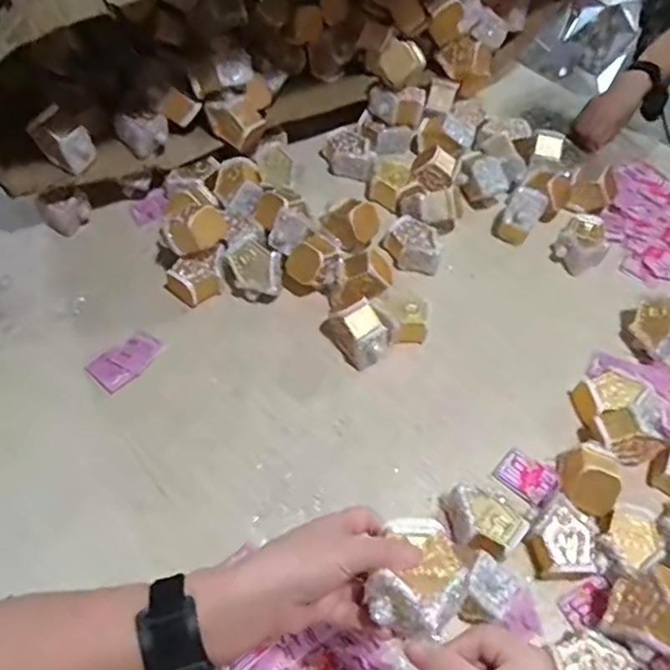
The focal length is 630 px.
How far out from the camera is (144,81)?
33.43 inches

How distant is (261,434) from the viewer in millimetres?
774

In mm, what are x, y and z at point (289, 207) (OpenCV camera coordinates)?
(-62, -174, 864)

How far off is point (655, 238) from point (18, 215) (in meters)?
0.934

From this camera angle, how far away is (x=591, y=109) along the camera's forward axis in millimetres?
1079

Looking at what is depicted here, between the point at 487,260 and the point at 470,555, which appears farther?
the point at 487,260

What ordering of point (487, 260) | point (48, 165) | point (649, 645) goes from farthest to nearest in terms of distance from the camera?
point (487, 260), point (48, 165), point (649, 645)

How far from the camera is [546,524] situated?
26.32 inches

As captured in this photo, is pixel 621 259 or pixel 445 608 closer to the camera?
pixel 445 608

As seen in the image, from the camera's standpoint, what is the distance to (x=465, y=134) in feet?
3.308

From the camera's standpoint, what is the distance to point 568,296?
2.939ft

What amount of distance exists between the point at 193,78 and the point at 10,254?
14.05 inches

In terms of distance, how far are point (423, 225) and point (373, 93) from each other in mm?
264

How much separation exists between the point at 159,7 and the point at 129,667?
0.718 metres

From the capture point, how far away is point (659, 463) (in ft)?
2.476

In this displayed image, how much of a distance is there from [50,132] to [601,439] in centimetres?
77.8

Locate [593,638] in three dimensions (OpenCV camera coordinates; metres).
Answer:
(0.247, 0.290, 0.605)

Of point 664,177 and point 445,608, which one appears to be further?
point 664,177

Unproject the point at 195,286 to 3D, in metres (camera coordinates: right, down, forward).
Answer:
(-0.184, -0.063, 0.836)

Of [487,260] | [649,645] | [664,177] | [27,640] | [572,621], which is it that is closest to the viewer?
[27,640]

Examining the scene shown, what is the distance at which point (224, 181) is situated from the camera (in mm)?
921

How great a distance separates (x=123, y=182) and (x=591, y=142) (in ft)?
2.523

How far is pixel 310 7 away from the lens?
916mm
